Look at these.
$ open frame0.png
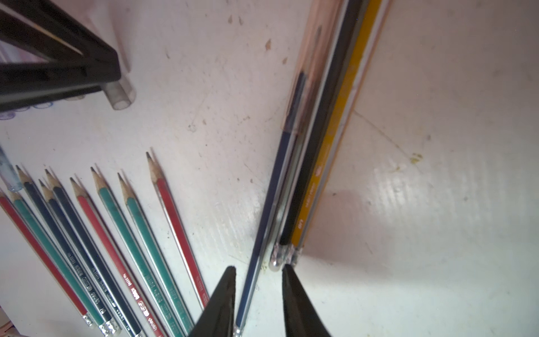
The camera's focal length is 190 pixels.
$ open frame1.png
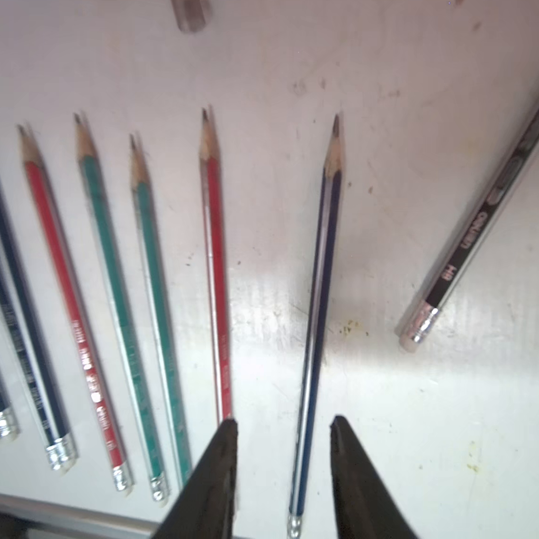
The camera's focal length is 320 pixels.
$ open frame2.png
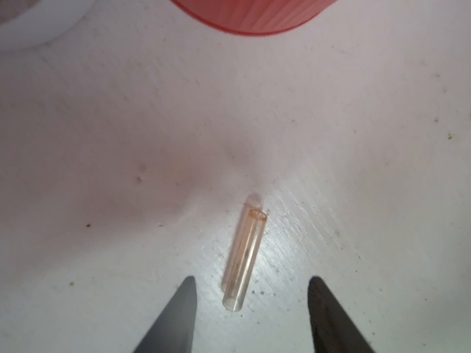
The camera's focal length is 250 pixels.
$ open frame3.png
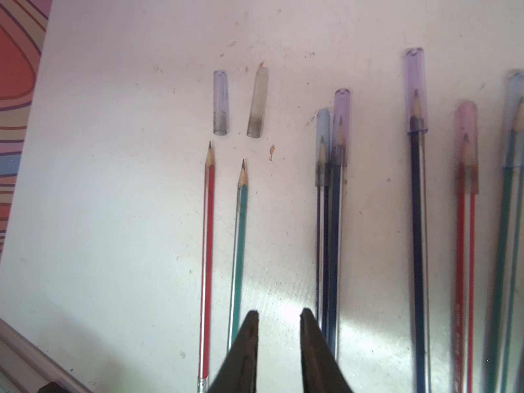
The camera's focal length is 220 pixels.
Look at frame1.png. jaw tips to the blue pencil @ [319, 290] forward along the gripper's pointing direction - 4.8 cm
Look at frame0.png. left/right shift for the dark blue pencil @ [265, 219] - 0.2 cm right
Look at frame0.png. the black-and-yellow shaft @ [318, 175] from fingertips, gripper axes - 2.6 cm right, 4.6 cm up, 1.5 cm forward
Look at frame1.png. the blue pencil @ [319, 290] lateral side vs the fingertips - right
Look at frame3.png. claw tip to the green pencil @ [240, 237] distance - 7.9 cm
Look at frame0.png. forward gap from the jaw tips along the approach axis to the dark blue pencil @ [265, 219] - 1.9 cm
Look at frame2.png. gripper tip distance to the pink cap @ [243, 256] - 3.5 cm
